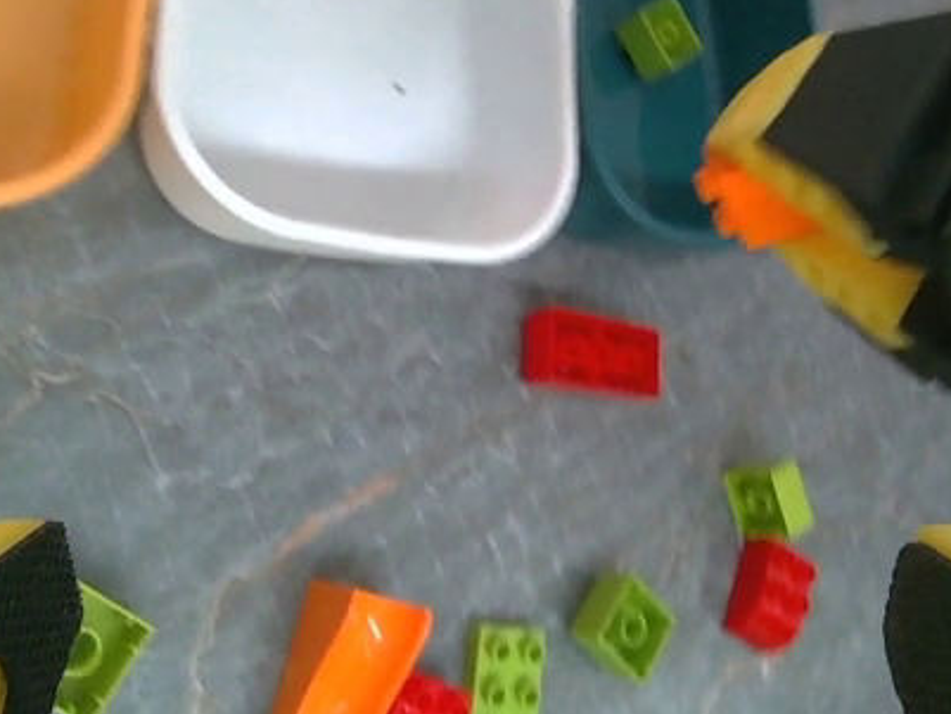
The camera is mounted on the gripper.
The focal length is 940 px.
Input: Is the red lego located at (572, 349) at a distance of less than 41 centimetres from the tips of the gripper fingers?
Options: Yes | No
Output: Yes
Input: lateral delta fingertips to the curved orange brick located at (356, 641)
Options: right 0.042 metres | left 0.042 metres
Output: left 0.042 metres
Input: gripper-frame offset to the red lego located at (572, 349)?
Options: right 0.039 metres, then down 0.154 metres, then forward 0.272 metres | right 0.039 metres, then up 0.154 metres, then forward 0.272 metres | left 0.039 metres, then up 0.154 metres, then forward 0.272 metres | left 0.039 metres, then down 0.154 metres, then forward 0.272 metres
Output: right 0.039 metres, then down 0.154 metres, then forward 0.272 metres
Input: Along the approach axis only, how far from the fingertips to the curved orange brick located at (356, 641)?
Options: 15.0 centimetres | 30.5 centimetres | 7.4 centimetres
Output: 15.0 centimetres
